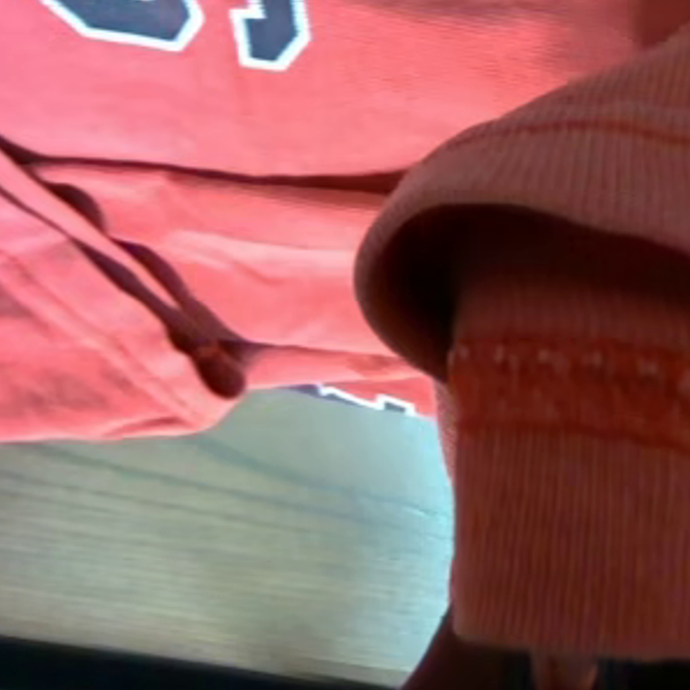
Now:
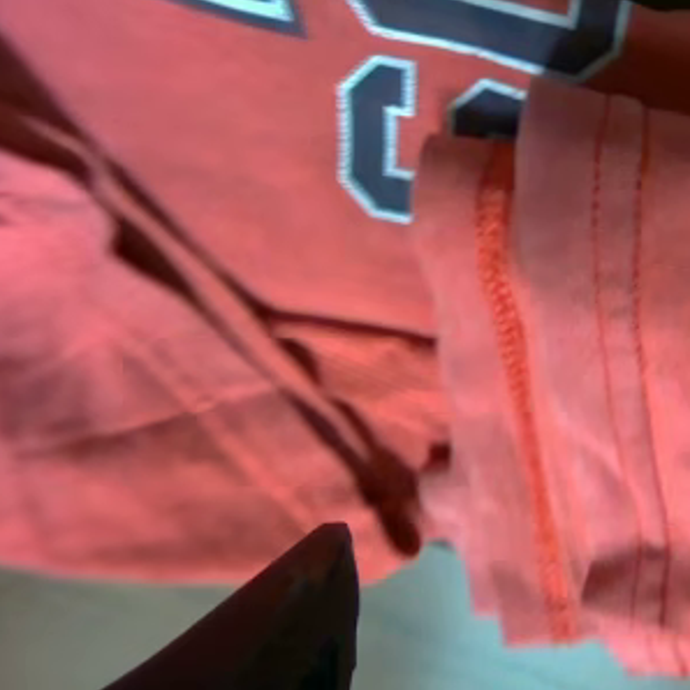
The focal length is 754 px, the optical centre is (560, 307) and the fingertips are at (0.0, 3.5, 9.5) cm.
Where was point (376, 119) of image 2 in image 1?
out of view
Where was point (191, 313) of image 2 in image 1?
out of view
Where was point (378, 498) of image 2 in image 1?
[189, 342]
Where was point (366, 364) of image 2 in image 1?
[141, 203]
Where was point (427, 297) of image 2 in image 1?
[174, 122]
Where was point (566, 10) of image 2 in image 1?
out of view
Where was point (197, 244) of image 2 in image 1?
out of view
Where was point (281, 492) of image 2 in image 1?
[96, 341]
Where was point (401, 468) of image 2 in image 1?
[206, 310]
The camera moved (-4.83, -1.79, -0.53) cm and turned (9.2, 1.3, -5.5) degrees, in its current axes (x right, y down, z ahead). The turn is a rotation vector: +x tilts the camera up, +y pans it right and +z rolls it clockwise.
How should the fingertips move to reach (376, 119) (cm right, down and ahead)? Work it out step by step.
In image 1: out of view, so can't triangulate
Estimated depth ≈ 13.7 cm
Right of the camera = (x − centre x) × depth ÷ focal length = (376 − 560) × 13.7 ÷ 754 = -3.3 cm
Down from the camera = (y − centre y) × depth ÷ focal length = (119 − 307) × 13.7 ÷ 754 = -3.4 cm
From the fingertips = (right, down, depth) − fingertips = (-3.3, -3.4, 13.7) − (0.0, 3.5, 9.5) = (-3.3, -6.9, 4.2) cm
Between the fingers? no
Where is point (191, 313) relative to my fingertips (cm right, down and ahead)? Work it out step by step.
In image 1: out of view, so can't triangulate
Estimated depth ≈ 15.8 cm
Right of the camera = (x − centre x) × depth ÷ focal length = (191 − 560) × 15.8 ÷ 754 = -7.7 cm
Down from the camera = (y − centre y) × depth ÷ focal length = (313 − 307) × 15.8 ÷ 754 = 0.1 cm
From the fingertips = (right, down, depth) − fingertips = (-7.7, 0.1, 15.8) − (0.0, 3.5, 9.5) = (-7.7, -3.4, 6.3) cm
Between the fingers? no
